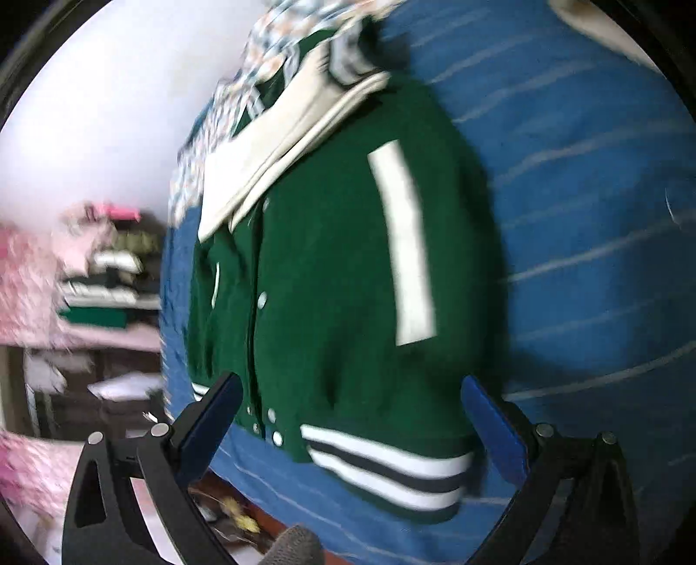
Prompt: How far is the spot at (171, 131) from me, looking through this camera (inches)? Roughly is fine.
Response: 38 in.

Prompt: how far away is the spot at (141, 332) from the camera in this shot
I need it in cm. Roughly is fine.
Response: 136 cm.

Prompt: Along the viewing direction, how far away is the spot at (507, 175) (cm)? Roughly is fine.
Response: 14 cm.

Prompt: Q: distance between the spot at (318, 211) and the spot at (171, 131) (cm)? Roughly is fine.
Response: 142 cm.

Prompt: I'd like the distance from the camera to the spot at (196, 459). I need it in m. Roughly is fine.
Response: 0.06 m.

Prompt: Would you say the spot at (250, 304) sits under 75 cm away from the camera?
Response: Yes.

